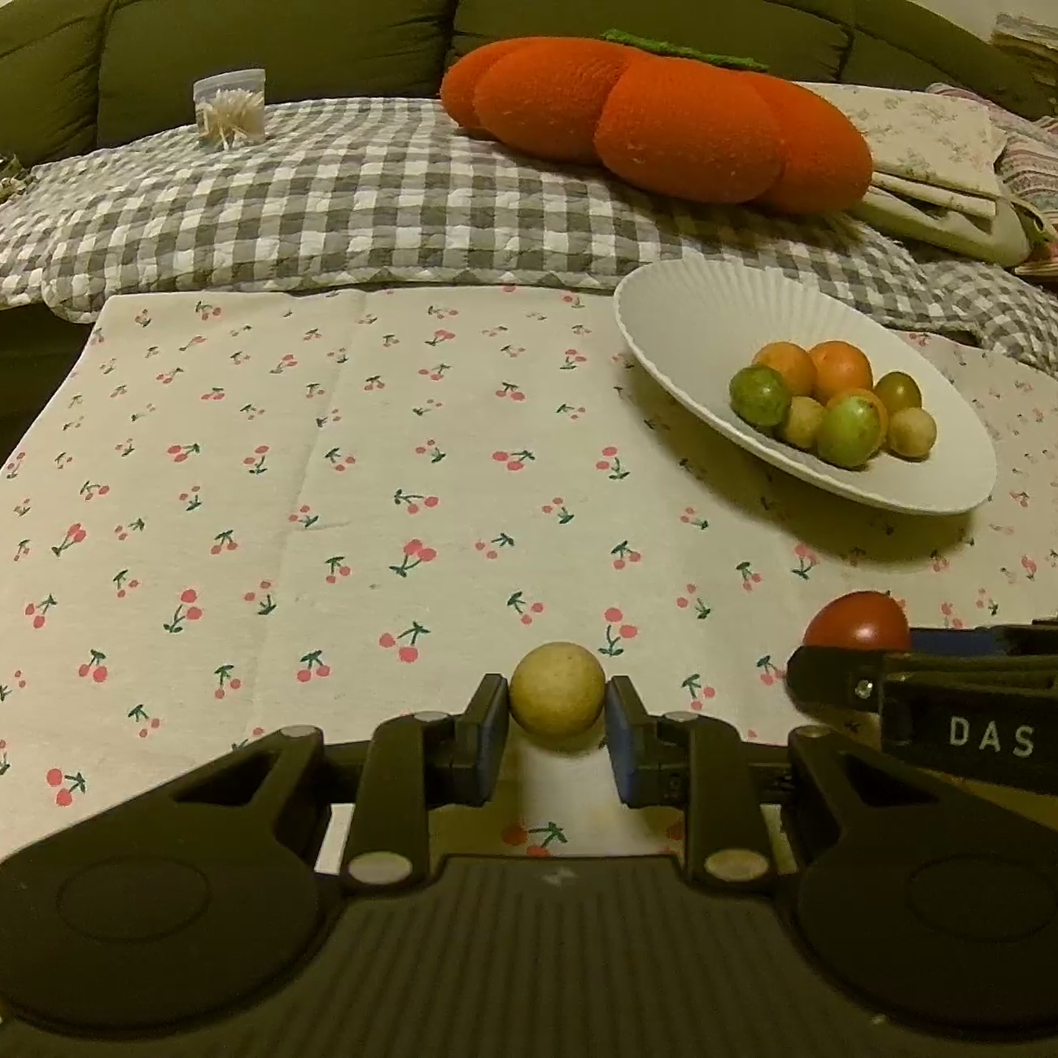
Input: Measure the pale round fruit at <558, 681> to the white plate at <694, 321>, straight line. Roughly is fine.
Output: Around 24 cm
